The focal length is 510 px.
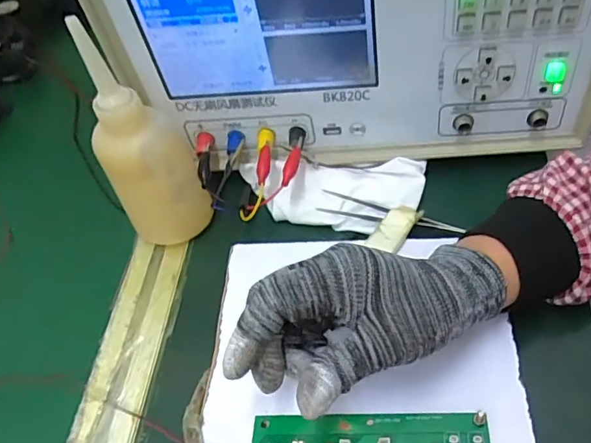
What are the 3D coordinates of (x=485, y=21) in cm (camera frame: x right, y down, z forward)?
(12.9, -13.3, 34.2)

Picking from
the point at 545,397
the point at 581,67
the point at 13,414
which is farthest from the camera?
the point at 13,414

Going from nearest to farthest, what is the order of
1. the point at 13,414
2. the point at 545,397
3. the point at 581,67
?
the point at 545,397, the point at 581,67, the point at 13,414

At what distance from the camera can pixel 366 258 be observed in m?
0.257

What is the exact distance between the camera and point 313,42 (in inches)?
14.75

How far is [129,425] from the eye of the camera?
1.078ft

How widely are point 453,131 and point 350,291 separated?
216 mm

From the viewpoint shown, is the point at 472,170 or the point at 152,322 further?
the point at 472,170

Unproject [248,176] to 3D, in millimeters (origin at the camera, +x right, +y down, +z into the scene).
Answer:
(-36, -36, 442)

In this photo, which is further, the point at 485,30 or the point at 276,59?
the point at 276,59

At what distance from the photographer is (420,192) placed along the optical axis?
40.1 cm

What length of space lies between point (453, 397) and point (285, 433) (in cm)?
10.1

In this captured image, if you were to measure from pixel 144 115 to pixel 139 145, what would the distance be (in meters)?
0.020

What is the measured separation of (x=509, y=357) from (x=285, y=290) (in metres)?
0.151

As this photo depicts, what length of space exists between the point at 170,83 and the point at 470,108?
226 mm

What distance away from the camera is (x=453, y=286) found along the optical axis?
0.268 m

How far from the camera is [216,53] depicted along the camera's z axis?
0.387 metres

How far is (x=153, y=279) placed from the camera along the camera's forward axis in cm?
40.9

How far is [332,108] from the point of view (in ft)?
1.340

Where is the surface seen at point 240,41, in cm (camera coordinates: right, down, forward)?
(-3.5, -12.2, 37.8)

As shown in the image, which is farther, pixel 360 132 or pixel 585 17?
pixel 360 132

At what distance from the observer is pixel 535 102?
38.2 centimetres

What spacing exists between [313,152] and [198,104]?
0.312ft
